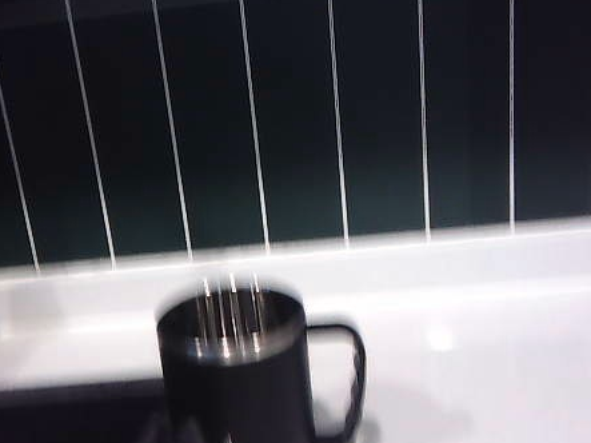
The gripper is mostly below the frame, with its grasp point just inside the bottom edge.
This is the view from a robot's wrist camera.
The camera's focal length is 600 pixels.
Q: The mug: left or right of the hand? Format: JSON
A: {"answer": "right"}
